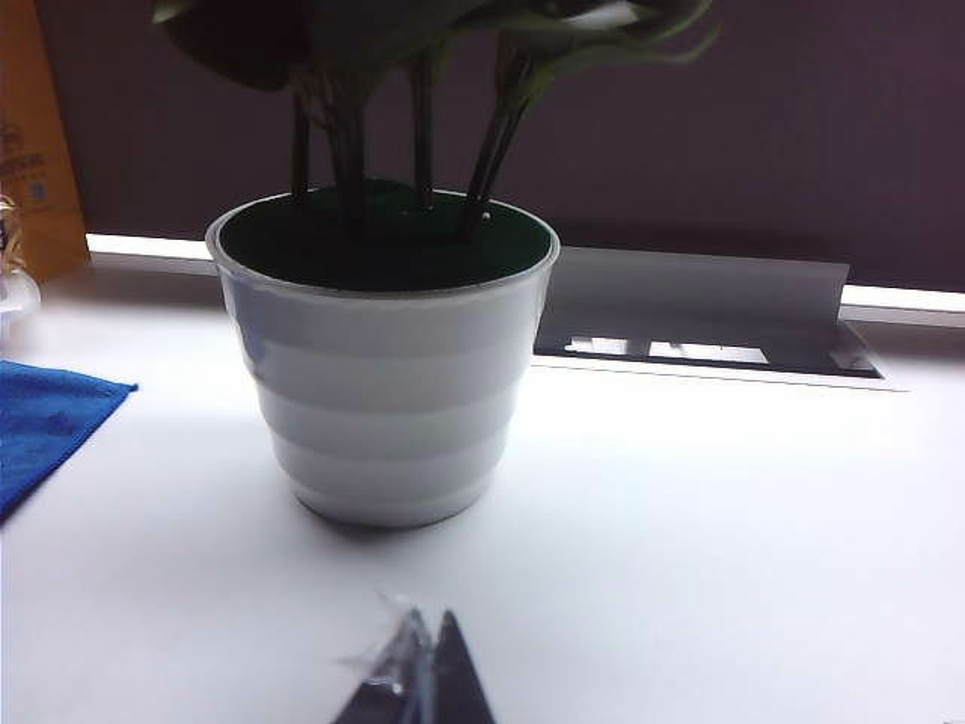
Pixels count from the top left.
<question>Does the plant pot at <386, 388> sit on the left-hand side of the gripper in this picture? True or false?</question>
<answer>true</answer>
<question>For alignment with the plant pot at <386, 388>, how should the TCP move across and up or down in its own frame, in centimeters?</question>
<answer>left 3.7 centimeters, down 6.7 centimeters</answer>
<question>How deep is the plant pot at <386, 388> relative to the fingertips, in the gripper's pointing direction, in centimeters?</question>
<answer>17.7 centimeters</answer>
